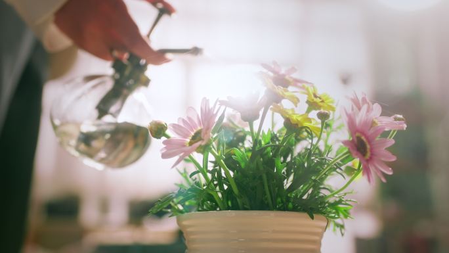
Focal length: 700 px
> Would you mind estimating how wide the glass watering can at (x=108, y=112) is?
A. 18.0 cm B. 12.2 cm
B. 12.2 cm
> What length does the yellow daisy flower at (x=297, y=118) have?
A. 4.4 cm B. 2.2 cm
A. 4.4 cm
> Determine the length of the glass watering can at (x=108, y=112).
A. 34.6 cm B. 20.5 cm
B. 20.5 cm
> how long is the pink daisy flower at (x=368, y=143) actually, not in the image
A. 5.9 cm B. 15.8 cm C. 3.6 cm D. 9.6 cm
A. 5.9 cm
